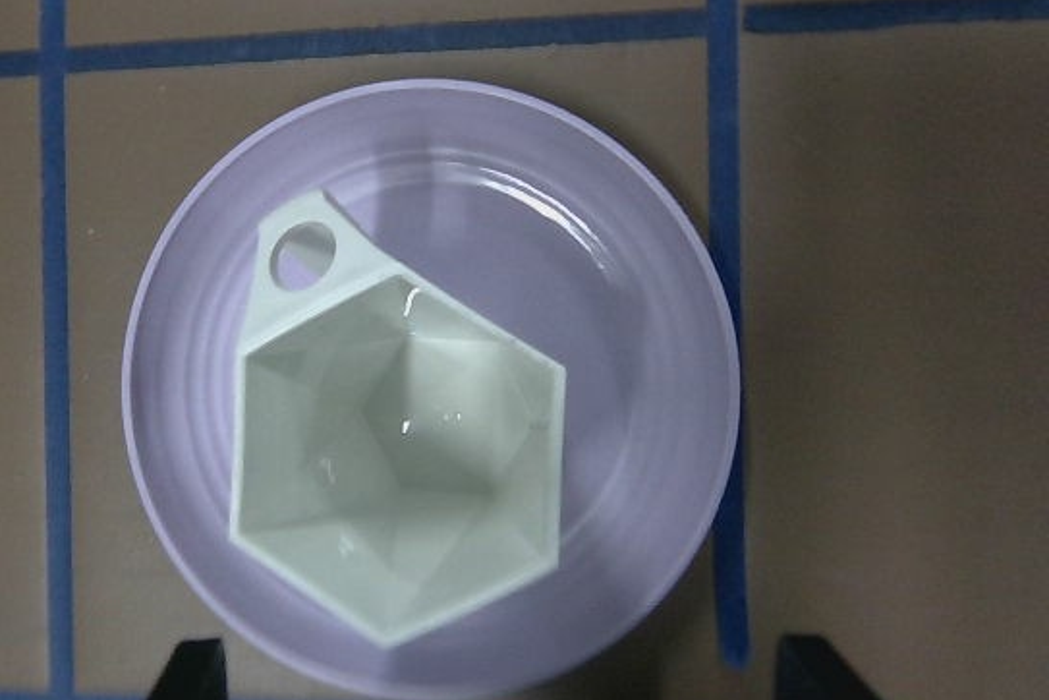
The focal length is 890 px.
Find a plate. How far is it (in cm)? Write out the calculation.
Location: (505, 200)
Edge pixels: (430, 80), (430, 699)
Apparent span = 699 − 80 = 619 px
Real span ≈ 19.7 cm
Distance = focal length × real span ÷ apparent span = 890 × 19.7 ÷ 619 = 28.3 cm
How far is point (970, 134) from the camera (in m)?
0.287
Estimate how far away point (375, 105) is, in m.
0.289
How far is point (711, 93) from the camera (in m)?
0.298
